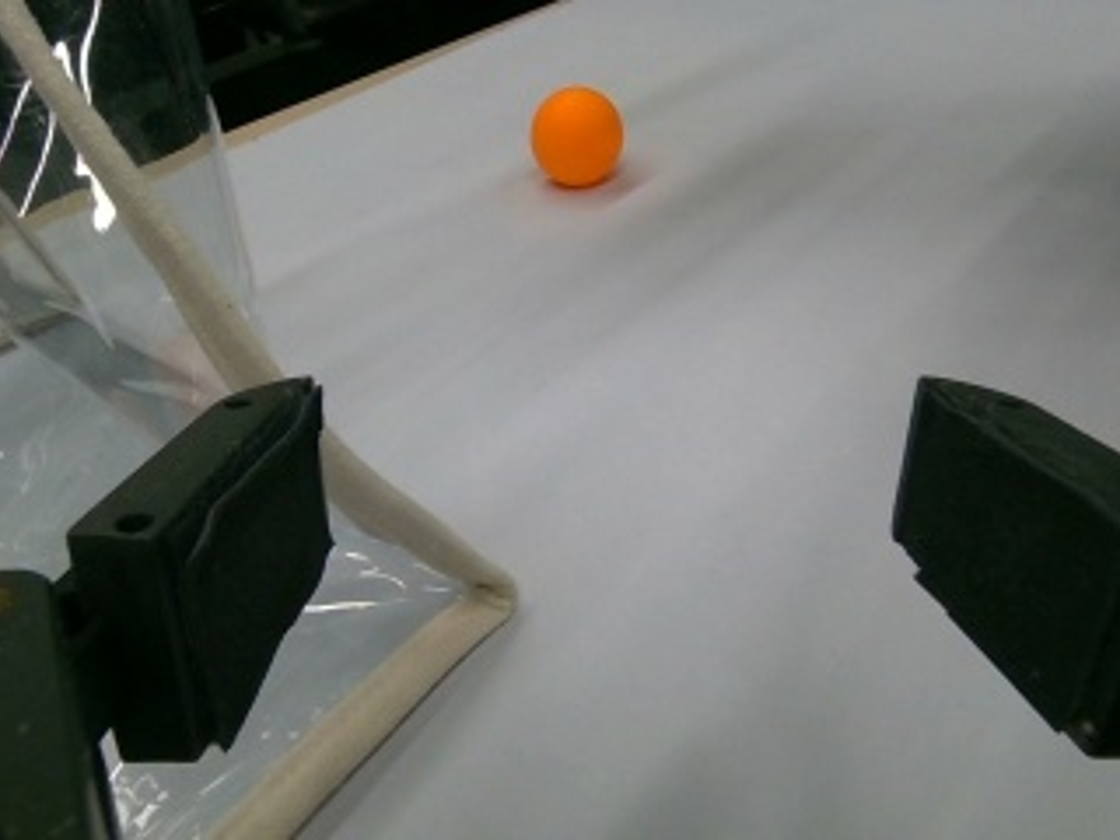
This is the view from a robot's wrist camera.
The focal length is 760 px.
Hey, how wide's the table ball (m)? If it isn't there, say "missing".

0.040

